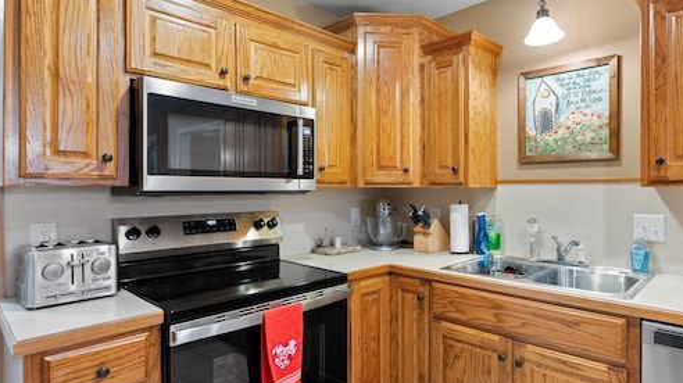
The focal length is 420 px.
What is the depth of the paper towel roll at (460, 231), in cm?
252.1
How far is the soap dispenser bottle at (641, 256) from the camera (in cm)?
196.5
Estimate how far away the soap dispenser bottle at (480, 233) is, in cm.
252.3
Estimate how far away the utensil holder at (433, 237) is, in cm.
259.4
